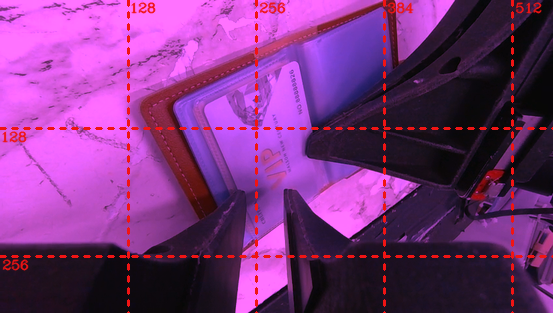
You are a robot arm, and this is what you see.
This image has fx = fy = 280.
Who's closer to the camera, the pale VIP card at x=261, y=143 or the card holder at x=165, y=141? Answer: The nearer one is the card holder.
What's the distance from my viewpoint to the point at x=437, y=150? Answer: 14.7 cm.
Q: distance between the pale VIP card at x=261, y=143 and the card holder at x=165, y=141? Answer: ~4.7 cm
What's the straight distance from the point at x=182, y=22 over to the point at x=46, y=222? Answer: Close to 9.8 cm.
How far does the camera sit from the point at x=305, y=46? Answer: Its depth is about 14.8 cm.
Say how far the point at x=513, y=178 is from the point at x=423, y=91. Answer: Roughly 6.0 cm.
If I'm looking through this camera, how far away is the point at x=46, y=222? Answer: 11.0 cm.
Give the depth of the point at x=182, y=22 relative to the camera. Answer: It's roughly 11.9 cm from the lens.
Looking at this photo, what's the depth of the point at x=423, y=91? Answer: The depth is 12.6 cm.
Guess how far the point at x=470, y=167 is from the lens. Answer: Approximately 13.8 cm.
